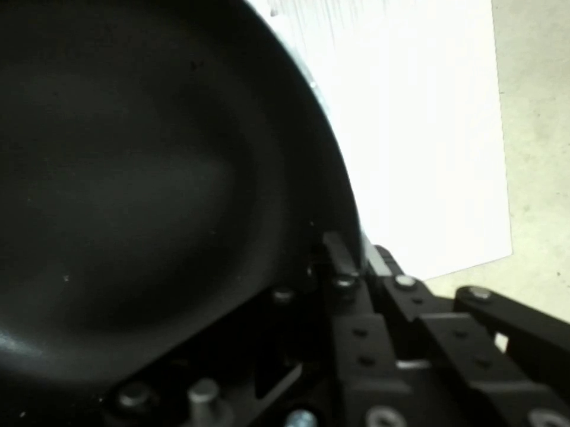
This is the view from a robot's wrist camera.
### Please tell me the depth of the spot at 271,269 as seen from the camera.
193 mm

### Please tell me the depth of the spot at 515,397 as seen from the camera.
79 mm

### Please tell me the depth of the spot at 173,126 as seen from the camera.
190 mm

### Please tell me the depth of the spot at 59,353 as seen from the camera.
204 mm

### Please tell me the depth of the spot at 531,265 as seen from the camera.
1419 mm

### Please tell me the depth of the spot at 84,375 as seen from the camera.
202 mm

